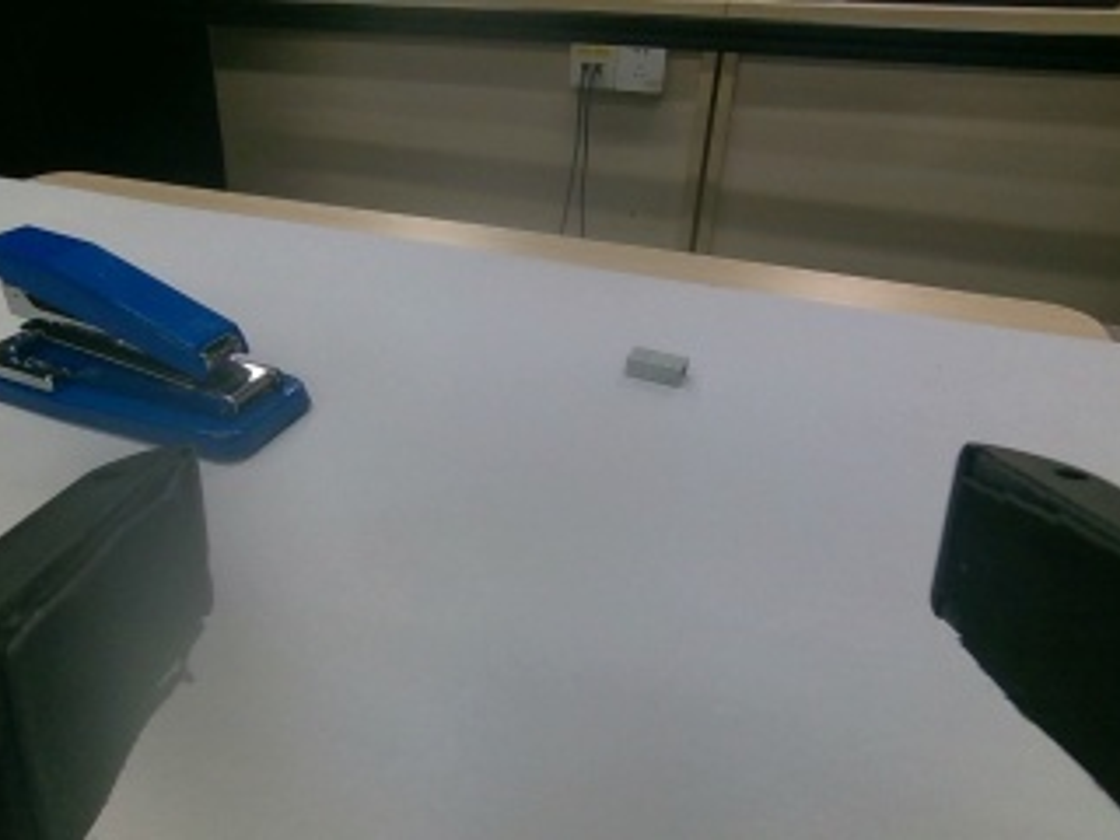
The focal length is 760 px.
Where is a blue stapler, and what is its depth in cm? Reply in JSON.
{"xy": [120, 358], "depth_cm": 28.5}
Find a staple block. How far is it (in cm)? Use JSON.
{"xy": [652, 365], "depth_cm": 31.4}
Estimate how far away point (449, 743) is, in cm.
17.7
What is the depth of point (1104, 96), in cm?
118.7
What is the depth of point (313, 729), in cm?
18.1
